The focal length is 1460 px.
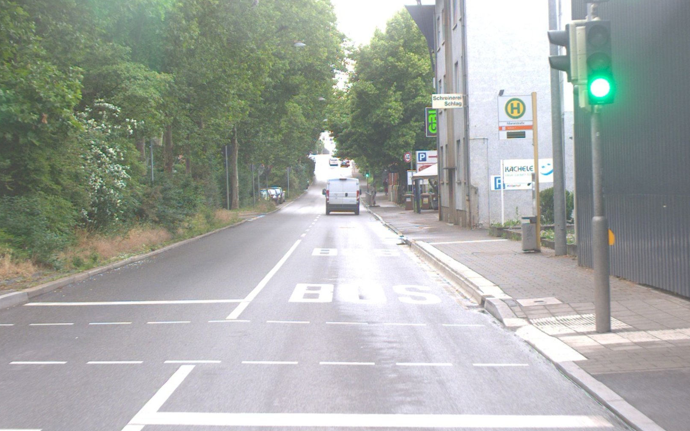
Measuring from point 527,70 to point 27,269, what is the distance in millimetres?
29578

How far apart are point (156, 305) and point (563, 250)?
13.1 meters

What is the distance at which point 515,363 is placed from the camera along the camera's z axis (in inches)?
536

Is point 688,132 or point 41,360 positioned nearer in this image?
point 41,360

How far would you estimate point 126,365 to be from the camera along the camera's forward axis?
1310 centimetres

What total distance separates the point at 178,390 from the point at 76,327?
5918mm

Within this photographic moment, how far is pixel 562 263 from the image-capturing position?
87.2ft

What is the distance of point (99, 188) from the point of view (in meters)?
29.6

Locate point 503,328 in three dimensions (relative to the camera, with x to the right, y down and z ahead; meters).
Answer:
(1.84, 1.31, 16.93)

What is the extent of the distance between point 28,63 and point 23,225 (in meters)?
6.48

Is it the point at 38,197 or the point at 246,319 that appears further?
the point at 38,197

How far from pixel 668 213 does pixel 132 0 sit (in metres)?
16.7

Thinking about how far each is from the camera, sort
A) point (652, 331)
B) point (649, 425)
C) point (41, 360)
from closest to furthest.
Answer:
point (649, 425)
point (41, 360)
point (652, 331)

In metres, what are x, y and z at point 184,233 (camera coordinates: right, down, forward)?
(-4.66, 0.51, 42.45)

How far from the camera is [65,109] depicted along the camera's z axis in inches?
1035

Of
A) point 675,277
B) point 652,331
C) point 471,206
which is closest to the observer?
point 652,331

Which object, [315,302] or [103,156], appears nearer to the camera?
[315,302]

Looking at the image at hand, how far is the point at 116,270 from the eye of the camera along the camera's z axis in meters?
28.3

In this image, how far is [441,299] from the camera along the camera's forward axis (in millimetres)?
21534

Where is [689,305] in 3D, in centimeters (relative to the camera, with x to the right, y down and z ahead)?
(411, 107, 1736)

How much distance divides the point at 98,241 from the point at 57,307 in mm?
9745

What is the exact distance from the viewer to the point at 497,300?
1981 cm

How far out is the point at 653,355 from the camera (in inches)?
519
